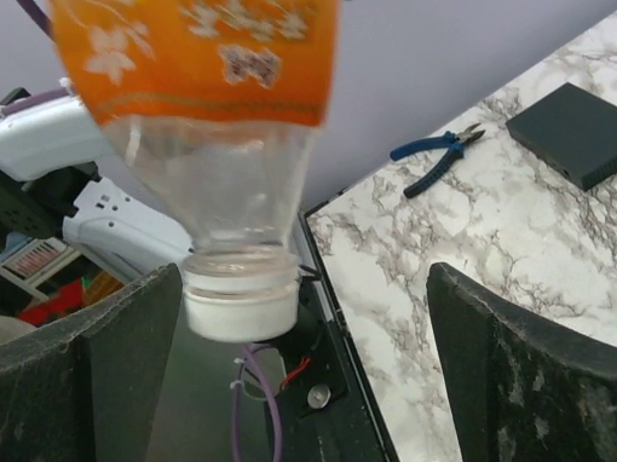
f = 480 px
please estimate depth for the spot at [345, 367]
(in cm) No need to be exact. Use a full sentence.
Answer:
Seen from the camera, the spot at [345, 367] lies at a depth of 57 cm.
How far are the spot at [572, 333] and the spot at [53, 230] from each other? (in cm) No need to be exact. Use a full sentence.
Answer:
The direct distance between the spot at [572, 333] and the spot at [53, 230] works out to 50 cm.
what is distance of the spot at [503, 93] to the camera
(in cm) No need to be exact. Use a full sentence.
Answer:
The distance from the camera to the spot at [503, 93] comes out to 73 cm.
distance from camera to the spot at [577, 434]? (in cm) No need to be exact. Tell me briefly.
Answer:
The spot at [577, 434] sits 6 cm from the camera.
